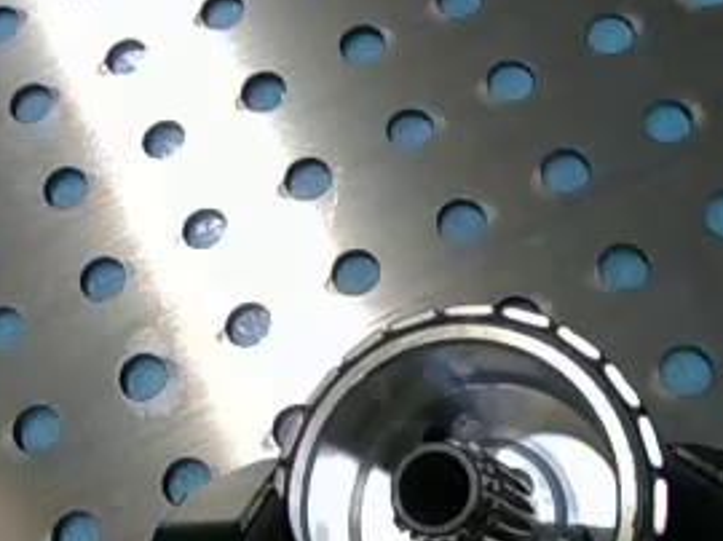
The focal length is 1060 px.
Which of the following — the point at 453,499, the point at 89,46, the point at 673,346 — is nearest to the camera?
the point at 453,499

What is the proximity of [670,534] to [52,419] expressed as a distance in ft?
0.253

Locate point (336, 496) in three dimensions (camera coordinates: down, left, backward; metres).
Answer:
(0.022, 0.002, -0.101)

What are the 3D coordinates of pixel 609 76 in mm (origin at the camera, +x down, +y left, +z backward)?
(-26, -33, -141)

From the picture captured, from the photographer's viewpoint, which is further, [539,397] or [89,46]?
[89,46]

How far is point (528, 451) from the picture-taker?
98 millimetres

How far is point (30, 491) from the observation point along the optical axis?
130 millimetres

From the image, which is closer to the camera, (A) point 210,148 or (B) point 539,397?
(B) point 539,397

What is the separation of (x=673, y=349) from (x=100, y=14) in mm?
93

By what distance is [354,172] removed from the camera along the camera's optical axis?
0.141 metres

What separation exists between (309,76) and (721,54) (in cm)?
5.5

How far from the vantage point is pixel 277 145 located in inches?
5.66

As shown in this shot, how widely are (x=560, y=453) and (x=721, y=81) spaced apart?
0.065 m

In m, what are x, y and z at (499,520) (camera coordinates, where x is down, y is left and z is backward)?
(0.022, -0.012, -0.092)

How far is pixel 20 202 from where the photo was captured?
0.478 ft

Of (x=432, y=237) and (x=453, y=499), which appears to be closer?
(x=453, y=499)

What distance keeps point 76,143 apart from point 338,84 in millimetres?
37

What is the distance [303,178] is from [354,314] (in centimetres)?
2.1

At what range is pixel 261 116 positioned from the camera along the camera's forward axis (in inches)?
5.74

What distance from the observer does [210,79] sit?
149 mm

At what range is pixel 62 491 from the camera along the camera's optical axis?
0.130 m

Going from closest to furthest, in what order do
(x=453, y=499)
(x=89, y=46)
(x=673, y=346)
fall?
(x=453, y=499) < (x=673, y=346) < (x=89, y=46)

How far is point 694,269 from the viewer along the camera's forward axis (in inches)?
5.06
